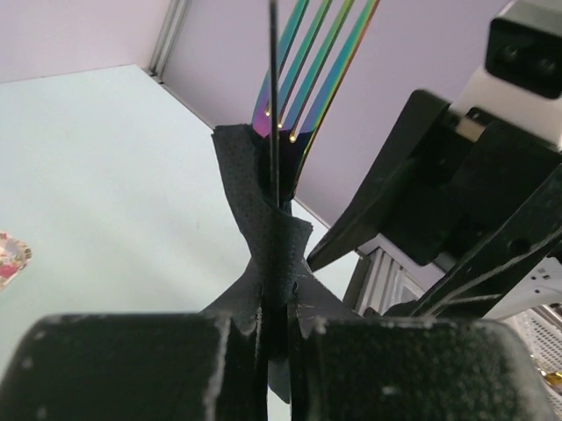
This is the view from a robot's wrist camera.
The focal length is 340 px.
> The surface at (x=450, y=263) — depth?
Close to 22.2 centimetres.
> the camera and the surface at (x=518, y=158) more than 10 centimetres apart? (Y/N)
Y
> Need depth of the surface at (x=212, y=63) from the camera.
About 81.1 centimetres from the camera.
